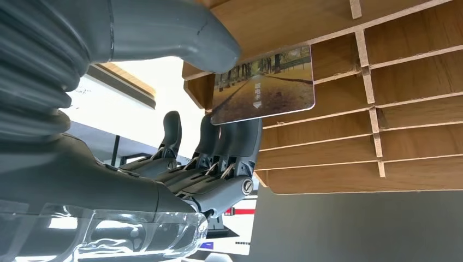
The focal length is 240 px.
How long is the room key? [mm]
About 57 mm, I think.

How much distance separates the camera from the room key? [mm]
The room key sits about 126 mm away.

